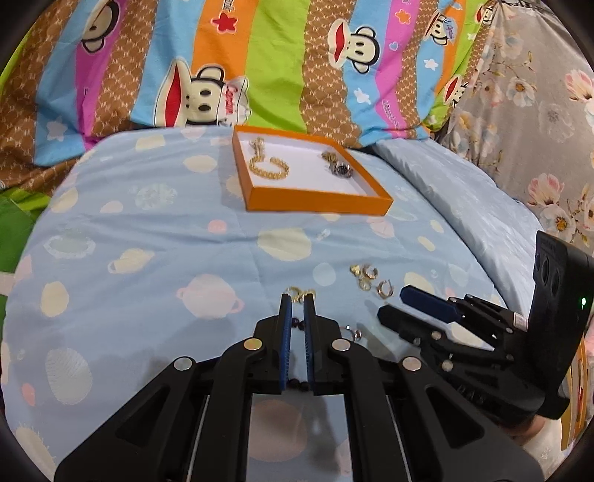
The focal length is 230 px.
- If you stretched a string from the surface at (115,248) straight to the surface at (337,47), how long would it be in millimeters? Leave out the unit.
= 707
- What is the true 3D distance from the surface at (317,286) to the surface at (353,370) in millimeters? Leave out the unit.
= 142
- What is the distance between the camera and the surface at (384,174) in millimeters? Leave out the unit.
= 463
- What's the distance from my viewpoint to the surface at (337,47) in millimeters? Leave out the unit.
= 476
